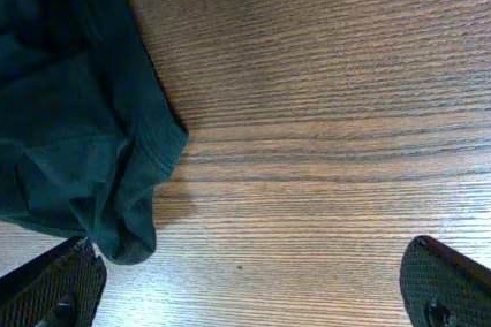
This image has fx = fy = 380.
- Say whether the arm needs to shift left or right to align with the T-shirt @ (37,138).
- left
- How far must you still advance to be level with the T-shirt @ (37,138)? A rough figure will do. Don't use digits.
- nine centimetres
